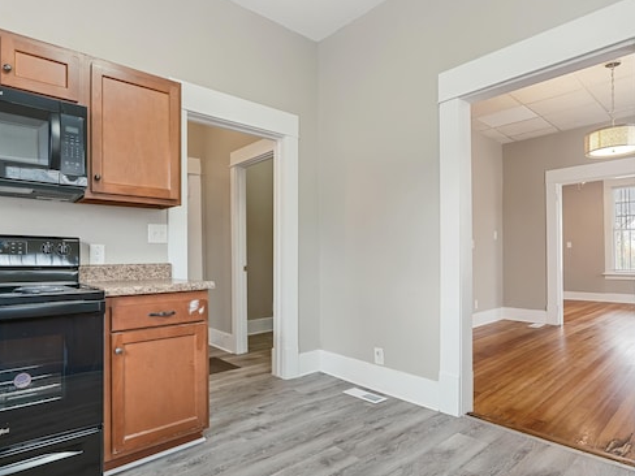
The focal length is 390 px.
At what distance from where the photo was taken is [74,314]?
175 cm

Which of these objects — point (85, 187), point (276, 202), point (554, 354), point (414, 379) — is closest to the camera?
point (85, 187)

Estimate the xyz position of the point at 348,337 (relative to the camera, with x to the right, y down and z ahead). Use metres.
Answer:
(0.27, 0.90, 3.54)

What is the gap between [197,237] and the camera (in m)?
4.85

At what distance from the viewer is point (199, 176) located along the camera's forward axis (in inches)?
194

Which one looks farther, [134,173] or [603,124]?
[603,124]

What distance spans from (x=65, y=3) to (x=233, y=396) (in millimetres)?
2867

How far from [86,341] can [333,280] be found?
7.47 feet

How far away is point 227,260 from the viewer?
15.1 ft

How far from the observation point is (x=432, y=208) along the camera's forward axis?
115 inches

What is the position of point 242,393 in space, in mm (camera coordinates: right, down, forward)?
(-602, 1247, 3091)

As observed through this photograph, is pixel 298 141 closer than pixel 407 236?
No

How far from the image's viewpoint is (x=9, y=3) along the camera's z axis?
219 centimetres

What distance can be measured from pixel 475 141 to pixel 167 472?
20.0ft

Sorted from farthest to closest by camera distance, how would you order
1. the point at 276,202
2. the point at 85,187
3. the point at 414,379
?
the point at 276,202 > the point at 414,379 > the point at 85,187

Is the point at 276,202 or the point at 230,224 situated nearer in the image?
the point at 276,202

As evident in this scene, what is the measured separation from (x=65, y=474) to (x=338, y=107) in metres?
3.29

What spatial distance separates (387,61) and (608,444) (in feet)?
9.92

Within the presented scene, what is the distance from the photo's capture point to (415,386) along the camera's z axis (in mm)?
2961

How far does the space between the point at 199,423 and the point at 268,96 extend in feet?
8.58

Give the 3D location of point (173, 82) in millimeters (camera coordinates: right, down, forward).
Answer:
(-913, -980, 2506)

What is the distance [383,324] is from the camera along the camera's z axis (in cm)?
326

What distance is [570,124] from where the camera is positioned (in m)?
5.93
